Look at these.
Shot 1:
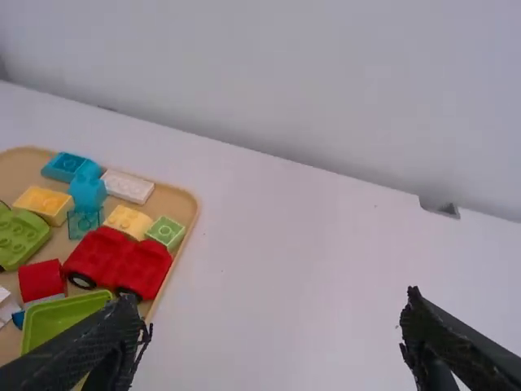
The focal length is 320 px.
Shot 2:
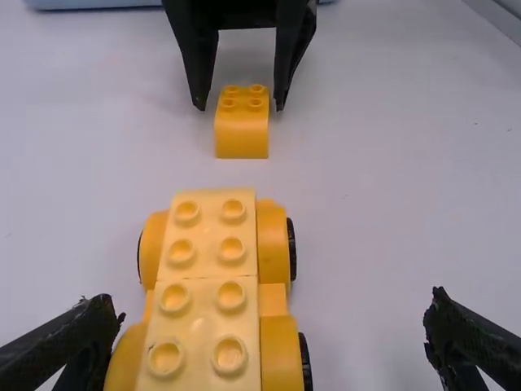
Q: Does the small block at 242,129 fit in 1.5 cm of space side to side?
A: No
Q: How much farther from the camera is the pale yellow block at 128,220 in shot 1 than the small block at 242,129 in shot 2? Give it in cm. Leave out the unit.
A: 17.5
